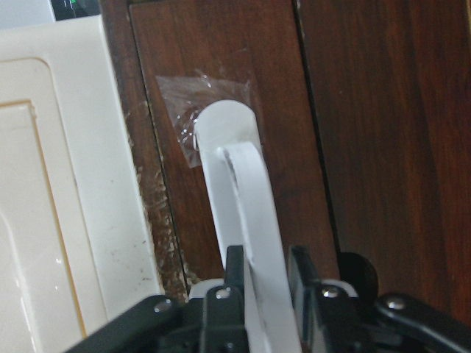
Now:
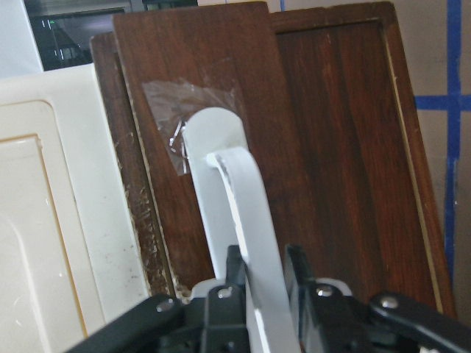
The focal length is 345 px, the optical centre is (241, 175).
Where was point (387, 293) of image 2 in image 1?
on the gripper
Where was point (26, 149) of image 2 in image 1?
[17, 119]
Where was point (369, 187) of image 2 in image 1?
[436, 179]
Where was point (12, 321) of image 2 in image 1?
out of view
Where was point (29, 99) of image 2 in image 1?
[21, 57]
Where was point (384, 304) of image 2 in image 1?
on the gripper
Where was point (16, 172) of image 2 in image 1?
[5, 147]
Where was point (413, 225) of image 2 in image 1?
out of view
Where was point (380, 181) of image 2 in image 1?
[450, 172]
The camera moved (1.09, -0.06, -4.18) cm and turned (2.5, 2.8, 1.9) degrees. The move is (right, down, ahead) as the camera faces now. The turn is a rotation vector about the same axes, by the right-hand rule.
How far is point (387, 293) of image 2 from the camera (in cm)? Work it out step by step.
Match in image 1: it moves with the camera, so can't triangulate
Depth by eye ≈ 10.7 cm
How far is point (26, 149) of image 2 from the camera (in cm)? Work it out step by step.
Match in image 1: (17, 119)
Lens distortion: small
Without the rotation = (17, 119) rotated by (-2.5, -2.8, -1.9) degrees = (-8, 141)
Parallax in x = -8 - 26 = -34 px
Pixels from centre = -8 - 241 = -249 px
Depth = (focal length * move right - pixels from centre * move ahead) / parallax = (345 * 1.09 - (-249) * (-4.18)) / (-34) = (376.05 - 1040.82) / (-34) = -664.77 / (-34) = 19.6 cm
